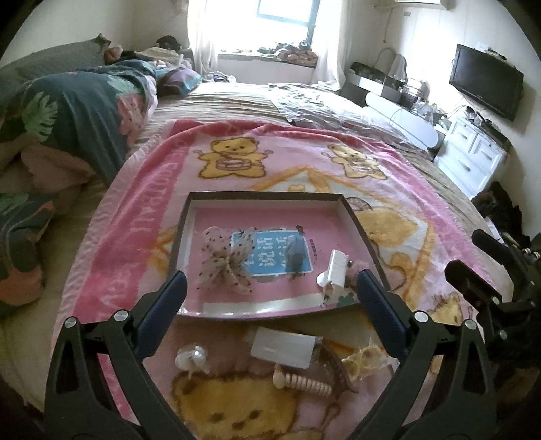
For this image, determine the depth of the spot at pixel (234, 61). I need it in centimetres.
210.7 centimetres, roughly.
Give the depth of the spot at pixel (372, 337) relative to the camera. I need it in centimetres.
It's roughly 23.4 centimetres from the lens.
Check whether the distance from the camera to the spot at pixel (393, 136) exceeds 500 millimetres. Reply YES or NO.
YES
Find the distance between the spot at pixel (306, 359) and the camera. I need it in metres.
That's 0.191 metres.
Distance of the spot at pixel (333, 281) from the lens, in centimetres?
Roughly 25.3 centimetres.
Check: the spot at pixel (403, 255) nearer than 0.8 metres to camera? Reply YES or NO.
YES
